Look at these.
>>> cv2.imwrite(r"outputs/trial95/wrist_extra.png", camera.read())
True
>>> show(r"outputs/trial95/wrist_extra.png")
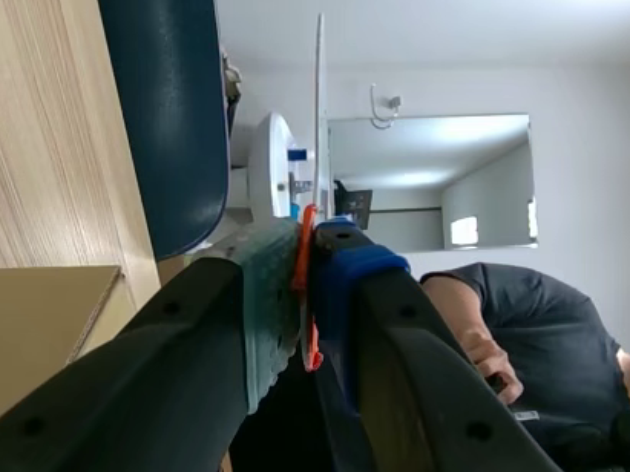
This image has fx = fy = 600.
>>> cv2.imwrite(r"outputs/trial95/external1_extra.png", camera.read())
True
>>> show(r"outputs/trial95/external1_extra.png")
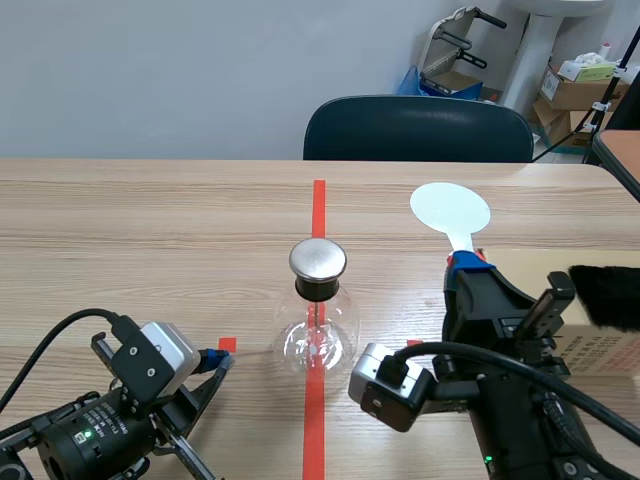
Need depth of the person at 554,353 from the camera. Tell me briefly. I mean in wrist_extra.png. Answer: Its depth is about 111 centimetres.
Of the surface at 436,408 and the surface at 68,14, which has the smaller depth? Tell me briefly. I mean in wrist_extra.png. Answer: The surface at 436,408 is nearer.
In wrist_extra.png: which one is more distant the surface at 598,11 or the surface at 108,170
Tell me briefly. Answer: The surface at 598,11 is deeper.
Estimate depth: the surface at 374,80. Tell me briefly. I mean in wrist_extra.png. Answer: I'd say 264 centimetres.
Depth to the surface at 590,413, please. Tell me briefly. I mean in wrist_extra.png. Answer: That's 106 centimetres.
